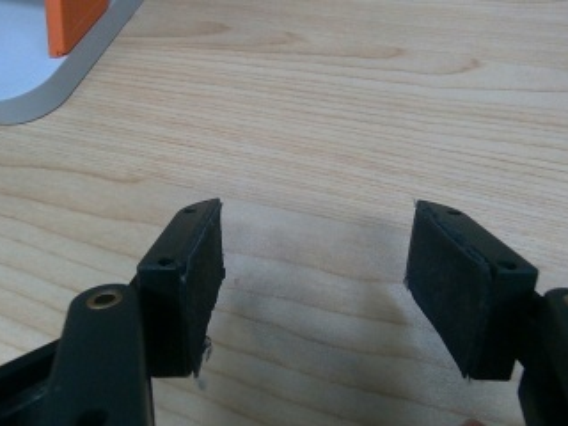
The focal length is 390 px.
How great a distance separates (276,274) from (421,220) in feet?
0.163

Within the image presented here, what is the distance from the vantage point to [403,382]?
0.104 meters

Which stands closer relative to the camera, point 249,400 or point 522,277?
point 522,277

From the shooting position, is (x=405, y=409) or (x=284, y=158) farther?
(x=284, y=158)

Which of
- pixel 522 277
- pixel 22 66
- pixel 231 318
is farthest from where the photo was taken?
pixel 22 66

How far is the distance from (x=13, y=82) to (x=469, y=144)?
182mm

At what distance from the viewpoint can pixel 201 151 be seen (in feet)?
0.482

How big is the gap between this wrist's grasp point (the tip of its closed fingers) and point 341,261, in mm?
17

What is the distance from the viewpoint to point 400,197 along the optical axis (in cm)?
13.5

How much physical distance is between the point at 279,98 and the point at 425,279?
102 mm

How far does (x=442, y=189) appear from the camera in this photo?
5.37 inches

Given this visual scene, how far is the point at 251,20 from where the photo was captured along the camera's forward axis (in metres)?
0.190

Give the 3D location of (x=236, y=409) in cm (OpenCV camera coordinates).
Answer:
(-1.2, 5.1, 10.1)

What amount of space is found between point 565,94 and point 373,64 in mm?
79

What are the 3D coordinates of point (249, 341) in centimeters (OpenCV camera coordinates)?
(-1.0, 3.7, 11.0)

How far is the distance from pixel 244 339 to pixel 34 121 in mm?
126

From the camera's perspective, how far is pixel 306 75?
0.168 m

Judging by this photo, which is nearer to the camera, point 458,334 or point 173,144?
point 458,334

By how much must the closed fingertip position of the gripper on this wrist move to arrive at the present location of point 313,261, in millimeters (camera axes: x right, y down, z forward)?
(2, 9, 10)

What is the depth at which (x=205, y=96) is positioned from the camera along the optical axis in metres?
0.162

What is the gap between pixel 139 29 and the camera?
0.188m

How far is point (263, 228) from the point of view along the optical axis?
0.424ft

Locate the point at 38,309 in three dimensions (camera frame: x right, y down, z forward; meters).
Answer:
(-0.074, 0.029, 0.115)

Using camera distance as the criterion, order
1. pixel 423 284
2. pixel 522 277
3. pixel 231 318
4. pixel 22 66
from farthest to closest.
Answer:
pixel 22 66, pixel 231 318, pixel 423 284, pixel 522 277

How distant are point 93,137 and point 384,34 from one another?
138mm

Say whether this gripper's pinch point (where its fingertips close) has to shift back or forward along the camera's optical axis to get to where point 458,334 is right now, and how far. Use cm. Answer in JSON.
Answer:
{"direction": "back", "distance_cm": 3.7}

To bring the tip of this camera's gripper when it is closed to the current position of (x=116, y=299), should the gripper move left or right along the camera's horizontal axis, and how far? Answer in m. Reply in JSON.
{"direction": "left", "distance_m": 0.036}
